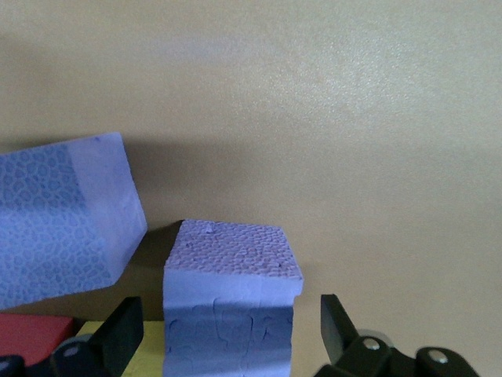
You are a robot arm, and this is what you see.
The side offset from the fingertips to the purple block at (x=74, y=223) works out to 0.056 m to the left.
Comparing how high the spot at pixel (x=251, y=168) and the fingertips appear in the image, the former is higher.
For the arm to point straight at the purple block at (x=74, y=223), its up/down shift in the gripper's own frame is 0.053 m up.
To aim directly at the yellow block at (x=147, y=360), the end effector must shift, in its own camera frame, down.
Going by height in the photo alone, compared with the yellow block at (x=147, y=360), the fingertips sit higher.
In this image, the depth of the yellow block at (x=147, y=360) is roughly 0.159 m.
